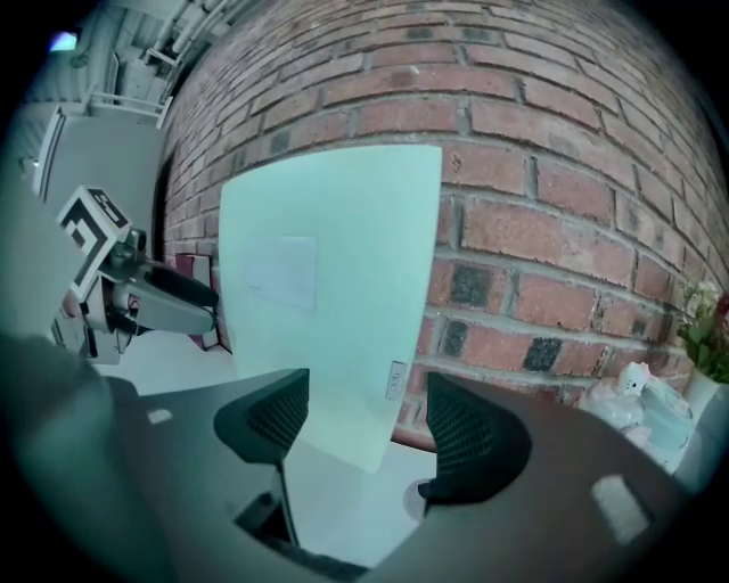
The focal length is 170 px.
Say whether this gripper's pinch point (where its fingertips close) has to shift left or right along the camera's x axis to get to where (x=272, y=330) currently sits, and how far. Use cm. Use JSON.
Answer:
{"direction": "left", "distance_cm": 7.1}

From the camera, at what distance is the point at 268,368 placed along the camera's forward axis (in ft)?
0.473

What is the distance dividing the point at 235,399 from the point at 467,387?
0.090 meters

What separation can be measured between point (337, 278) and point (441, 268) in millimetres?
100

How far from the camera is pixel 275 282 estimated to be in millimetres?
125

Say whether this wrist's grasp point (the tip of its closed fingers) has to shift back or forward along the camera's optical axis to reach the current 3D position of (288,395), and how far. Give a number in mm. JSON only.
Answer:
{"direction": "back", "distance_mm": 41}

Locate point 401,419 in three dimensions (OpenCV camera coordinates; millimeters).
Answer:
(47, 178, 197)

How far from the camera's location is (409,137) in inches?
5.38

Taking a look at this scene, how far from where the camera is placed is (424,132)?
0.131 m

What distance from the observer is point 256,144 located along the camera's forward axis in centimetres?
20.4

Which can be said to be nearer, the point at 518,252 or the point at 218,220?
the point at 518,252

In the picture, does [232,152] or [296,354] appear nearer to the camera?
[296,354]

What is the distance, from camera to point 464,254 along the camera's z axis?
0.472 ft

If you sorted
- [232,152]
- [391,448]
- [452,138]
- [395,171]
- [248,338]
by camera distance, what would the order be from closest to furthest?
[395,171]
[452,138]
[248,338]
[391,448]
[232,152]

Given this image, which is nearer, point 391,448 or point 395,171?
point 395,171

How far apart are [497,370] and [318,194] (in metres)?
0.233

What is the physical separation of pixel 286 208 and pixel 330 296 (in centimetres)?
7.2

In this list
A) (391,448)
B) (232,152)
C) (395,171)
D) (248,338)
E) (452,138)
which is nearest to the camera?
(395,171)

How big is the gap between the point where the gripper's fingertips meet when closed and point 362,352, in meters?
0.015

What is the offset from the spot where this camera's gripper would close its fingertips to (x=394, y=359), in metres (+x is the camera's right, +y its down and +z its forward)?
(0.026, -0.003, 0.008)

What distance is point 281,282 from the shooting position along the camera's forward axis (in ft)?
0.406

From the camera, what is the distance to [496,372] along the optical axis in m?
0.148

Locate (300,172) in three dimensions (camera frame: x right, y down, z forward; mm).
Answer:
(-48, -84, 107)

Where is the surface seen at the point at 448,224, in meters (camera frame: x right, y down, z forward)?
(0.075, -0.058, 0.144)

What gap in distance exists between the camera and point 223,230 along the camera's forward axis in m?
0.146

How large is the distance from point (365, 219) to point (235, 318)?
19.7 cm

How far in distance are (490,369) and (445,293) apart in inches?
3.90
